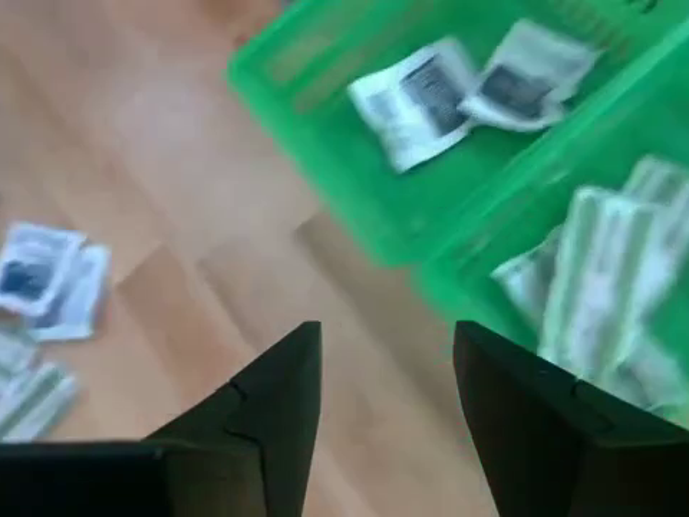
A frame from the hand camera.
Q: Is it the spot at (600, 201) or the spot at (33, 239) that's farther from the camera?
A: The spot at (33, 239)
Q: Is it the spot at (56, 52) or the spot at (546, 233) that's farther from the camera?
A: The spot at (56, 52)
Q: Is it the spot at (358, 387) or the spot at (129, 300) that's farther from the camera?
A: The spot at (129, 300)
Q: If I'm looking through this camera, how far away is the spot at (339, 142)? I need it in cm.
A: About 23.3 centimetres
